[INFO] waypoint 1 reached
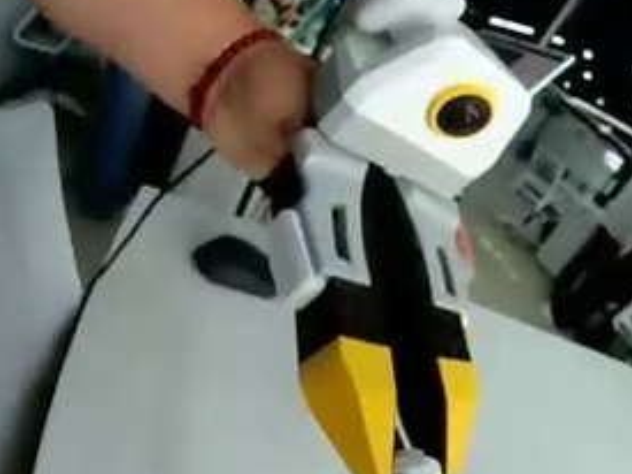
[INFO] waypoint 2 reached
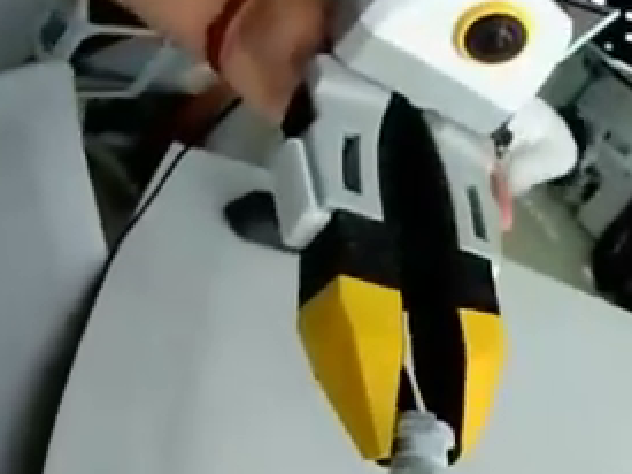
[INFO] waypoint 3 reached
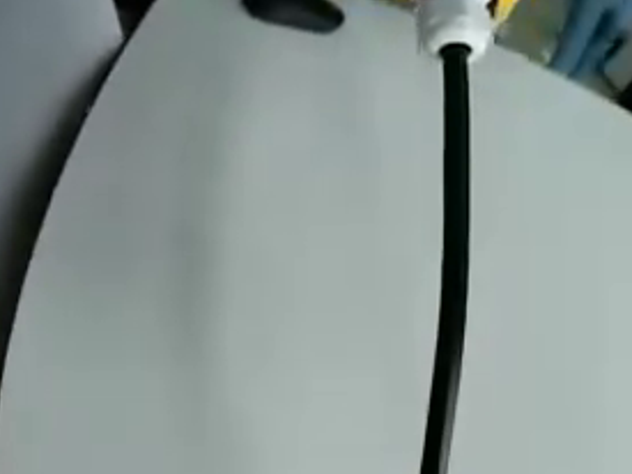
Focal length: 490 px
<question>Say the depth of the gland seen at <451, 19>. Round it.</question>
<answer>11cm</answer>
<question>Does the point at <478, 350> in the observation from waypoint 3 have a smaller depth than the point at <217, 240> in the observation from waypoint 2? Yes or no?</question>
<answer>Yes</answer>
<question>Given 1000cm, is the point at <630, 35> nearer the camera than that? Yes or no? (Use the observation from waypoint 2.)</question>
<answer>Yes</answer>
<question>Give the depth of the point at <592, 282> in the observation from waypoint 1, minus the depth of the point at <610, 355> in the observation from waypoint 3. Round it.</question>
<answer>267cm</answer>
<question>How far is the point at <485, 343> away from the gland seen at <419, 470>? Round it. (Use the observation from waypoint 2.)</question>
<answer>5cm</answer>
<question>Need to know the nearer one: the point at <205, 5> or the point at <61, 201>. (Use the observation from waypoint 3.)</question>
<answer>The point at <61, 201></answer>
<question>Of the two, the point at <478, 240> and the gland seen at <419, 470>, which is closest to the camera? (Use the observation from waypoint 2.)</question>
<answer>The gland seen at <419, 470></answer>
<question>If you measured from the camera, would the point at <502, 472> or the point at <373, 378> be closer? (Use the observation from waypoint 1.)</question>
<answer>The point at <373, 378></answer>
